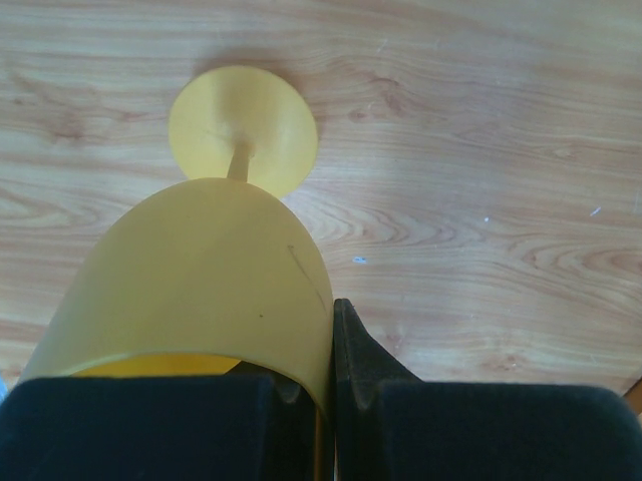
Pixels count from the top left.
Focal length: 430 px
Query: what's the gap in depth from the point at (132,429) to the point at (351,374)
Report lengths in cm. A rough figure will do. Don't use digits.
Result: Five centimetres
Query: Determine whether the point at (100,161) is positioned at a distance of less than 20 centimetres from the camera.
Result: No
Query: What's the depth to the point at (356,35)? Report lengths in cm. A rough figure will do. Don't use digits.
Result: Twenty-one centimetres
